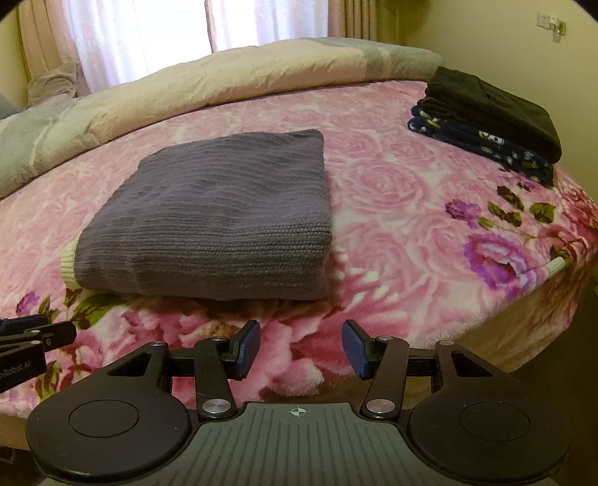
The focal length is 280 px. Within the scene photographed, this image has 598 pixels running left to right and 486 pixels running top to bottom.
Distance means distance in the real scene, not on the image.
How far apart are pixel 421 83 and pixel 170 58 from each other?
1608mm

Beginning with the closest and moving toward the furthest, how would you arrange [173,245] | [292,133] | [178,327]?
[173,245] < [178,327] < [292,133]

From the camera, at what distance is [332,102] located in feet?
2.092

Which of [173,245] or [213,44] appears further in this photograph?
[213,44]

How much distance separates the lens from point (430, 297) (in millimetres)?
232

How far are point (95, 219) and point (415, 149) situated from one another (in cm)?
49.3

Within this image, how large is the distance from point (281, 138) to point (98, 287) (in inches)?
10.92

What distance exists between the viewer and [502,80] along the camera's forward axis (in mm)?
1012

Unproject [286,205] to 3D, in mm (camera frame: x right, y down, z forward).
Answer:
(-12, -42, 233)

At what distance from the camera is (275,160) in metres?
0.296

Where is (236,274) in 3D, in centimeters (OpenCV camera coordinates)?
(-4.8, 1.5, 20.4)

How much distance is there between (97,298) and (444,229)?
0.413 m

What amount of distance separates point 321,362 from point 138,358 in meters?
0.155

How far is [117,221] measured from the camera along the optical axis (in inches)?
8.63

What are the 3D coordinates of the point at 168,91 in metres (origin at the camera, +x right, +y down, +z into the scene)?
(-0.377, -0.469, 0.623)

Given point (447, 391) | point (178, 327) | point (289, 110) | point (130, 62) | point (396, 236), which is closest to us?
point (447, 391)

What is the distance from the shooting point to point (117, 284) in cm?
22.5

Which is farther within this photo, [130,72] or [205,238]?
[130,72]

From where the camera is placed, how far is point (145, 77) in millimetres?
846

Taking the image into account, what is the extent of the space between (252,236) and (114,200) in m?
0.209

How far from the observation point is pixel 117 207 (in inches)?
9.52

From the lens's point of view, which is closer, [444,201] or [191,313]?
[191,313]

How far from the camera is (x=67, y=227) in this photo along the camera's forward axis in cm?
36.4
